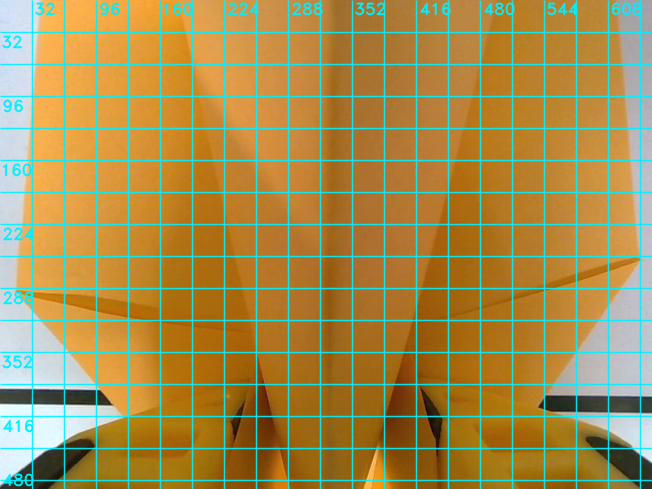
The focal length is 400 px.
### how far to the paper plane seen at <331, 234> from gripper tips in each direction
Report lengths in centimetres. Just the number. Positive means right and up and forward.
-0.1, 4.7, -1.3

